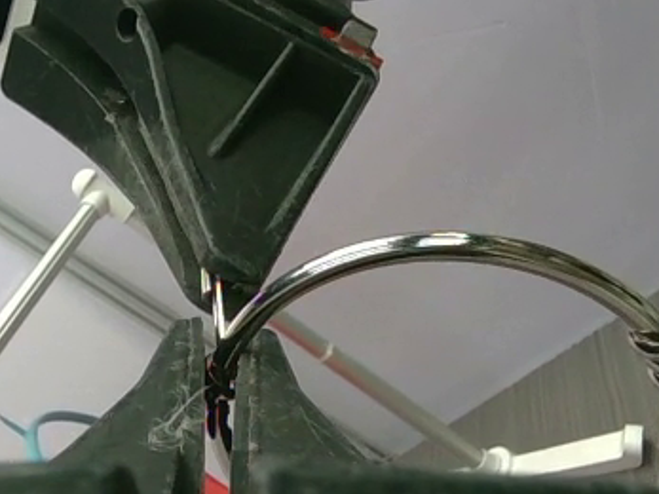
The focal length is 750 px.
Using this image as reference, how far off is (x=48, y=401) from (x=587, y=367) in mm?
624

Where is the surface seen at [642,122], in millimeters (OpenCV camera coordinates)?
(311, -124, 792)

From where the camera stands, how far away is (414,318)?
988mm

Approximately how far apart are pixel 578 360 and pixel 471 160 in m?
0.253

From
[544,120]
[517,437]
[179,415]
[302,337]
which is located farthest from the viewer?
[517,437]

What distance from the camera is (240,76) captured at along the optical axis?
0.647ft

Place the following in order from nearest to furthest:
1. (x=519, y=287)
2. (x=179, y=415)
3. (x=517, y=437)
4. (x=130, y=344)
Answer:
(x=179, y=415) → (x=517, y=437) → (x=519, y=287) → (x=130, y=344)

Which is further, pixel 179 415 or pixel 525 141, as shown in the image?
pixel 525 141

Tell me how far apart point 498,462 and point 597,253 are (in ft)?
0.863

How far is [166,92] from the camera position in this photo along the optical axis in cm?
17.3

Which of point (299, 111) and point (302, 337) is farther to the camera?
point (302, 337)

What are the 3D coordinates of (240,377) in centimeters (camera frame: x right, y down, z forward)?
(-1.4, 2.0, 11.2)

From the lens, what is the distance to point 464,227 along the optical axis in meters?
0.897

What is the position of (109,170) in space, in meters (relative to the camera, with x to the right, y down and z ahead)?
(-0.058, -0.020, 0.189)

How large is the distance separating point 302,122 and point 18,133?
0.823 m

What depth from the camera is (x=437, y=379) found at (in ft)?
3.428

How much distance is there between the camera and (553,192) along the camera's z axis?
33.54 inches

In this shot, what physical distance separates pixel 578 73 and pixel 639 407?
32.9 centimetres

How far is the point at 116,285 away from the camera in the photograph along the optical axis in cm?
103.0

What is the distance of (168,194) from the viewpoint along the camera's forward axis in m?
0.167

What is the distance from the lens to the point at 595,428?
78.1 cm

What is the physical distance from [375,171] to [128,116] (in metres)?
0.691

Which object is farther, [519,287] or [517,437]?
[519,287]
